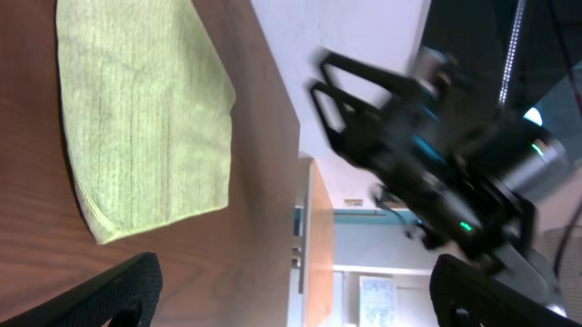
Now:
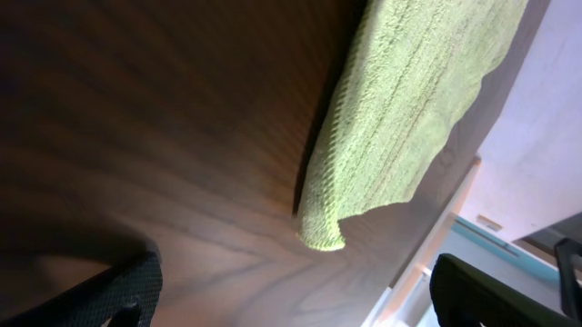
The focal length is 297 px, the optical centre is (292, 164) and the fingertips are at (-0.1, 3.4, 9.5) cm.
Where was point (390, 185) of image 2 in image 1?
[188, 198]
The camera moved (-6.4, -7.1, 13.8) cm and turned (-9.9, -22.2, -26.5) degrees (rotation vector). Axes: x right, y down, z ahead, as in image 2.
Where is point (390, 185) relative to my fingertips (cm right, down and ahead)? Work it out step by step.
Same point in image 1: (188, 198)
Lens distortion: small
With the camera's turn undone = (188, 198) rotated by (9.9, 22.2, 26.5) degrees = (311, 125)
Disparity in x = 311 - 390 = -79 px
Pixels from centre = 311 - 292 = 19 px
Depth = (focal length · move right - pixels from centre · move ahead) / disparity = (297 · (-6.4) - 19 · 13.8) / (-79) = (-1900.8 - 262.2) / (-79) = -2163 / (-79) = 27.4 cm
Right of the camera = (x - centre x) · depth / focal length = (390 - 292) · 27.4 / 297 = 9.0 cm
Down from the camera = (y - centre y) · depth / focal length = (185 - 164) · 27.4 / 297 = 1.9 cm
Offset = (right, down, depth) - fingertips = (9.0, 1.9, 27.4) - (-0.1, 3.4, 9.5) = (9.1, -1.5, 17.9) cm
Between the fingers? no
